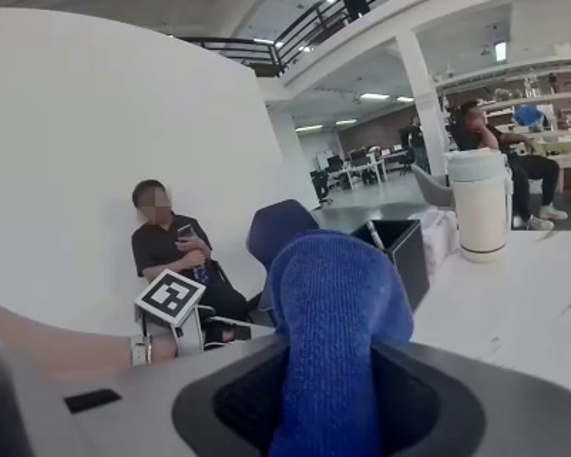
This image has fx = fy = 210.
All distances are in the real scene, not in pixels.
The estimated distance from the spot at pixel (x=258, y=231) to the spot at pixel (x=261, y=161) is 0.86 metres.
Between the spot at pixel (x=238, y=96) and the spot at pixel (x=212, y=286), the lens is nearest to the spot at pixel (x=212, y=286).
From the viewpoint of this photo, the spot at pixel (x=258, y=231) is 1.32 metres away.
